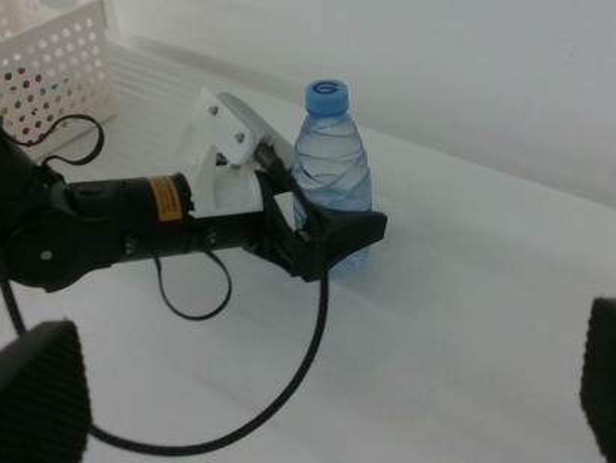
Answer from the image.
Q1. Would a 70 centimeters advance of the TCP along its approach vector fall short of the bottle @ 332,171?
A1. No.

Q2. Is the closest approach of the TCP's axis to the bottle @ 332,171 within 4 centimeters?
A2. No.

